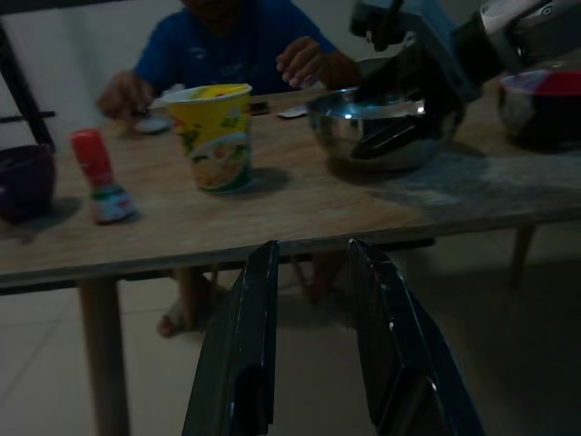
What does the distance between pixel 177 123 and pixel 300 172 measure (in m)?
0.144

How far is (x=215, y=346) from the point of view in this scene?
7.0 centimetres

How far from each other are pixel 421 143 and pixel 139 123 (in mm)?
539

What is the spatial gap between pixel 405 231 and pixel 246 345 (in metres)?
0.252

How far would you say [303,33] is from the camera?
88.7 centimetres

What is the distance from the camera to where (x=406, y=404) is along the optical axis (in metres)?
0.067

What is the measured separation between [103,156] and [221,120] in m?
0.111

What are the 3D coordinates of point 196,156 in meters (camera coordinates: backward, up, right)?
(-0.362, 0.058, -0.096)

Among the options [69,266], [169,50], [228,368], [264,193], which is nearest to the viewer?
[228,368]

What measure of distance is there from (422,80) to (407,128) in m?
0.040

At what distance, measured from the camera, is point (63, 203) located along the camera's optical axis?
41.4 centimetres

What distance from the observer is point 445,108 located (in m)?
0.295

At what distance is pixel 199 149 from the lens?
0.356 meters

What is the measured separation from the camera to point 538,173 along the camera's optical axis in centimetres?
36.1

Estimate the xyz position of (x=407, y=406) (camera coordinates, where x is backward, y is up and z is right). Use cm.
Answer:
(-6.7, -3.5, 2.0)

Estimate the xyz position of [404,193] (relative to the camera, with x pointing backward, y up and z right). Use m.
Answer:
(-0.351, 0.021, 0.104)

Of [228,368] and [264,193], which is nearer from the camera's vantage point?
[228,368]

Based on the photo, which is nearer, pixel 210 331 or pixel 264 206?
pixel 210 331

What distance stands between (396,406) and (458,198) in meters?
0.297

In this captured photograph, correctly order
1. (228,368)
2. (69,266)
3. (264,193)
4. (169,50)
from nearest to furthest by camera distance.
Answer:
1. (228,368)
2. (69,266)
3. (264,193)
4. (169,50)

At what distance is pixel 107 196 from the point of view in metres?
0.343

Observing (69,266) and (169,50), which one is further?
(169,50)

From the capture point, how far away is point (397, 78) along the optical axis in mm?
327
